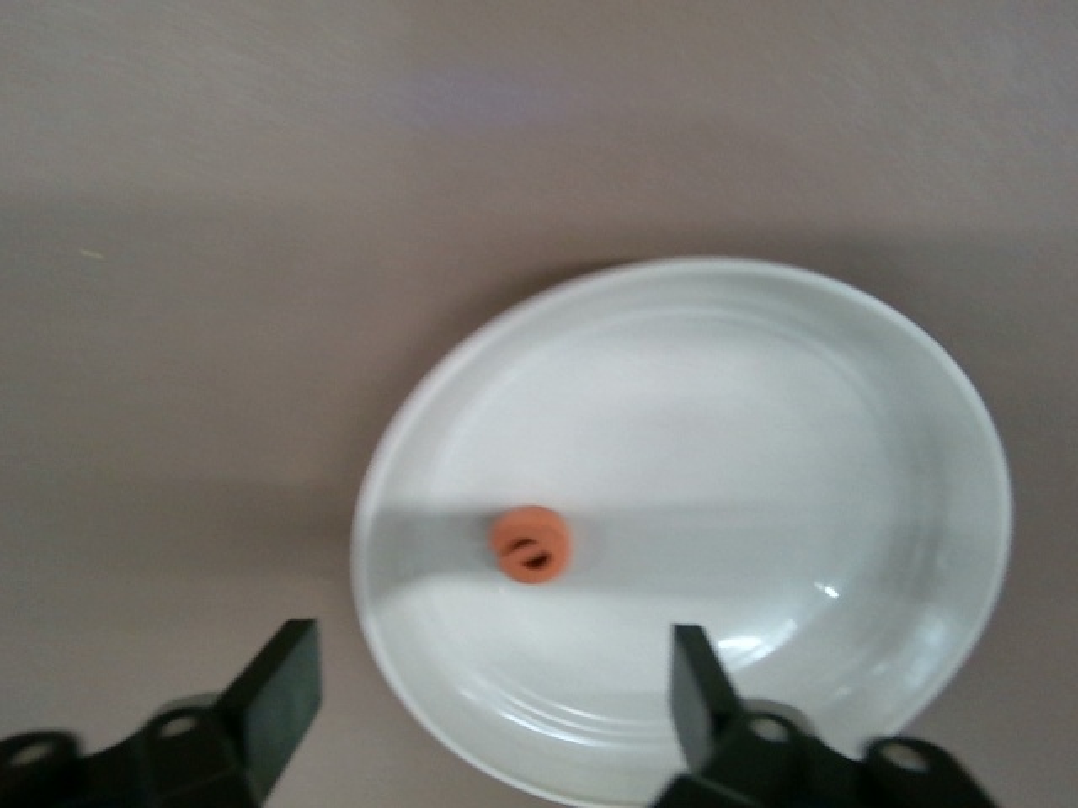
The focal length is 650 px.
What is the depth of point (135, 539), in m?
0.22
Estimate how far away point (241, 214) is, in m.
0.18
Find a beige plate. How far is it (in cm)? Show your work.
Location: (843, 421)
Edges: (355, 604), (1002, 447)
Size in pixels = sqrt((1002 - 355)^2 + (604 - 447)^2) = 666 px
True size: about 19.5 cm
Depth = focal length * true size / size in pixels = 650 * 19.5 / 666 = 19.0 cm
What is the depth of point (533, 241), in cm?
18.6
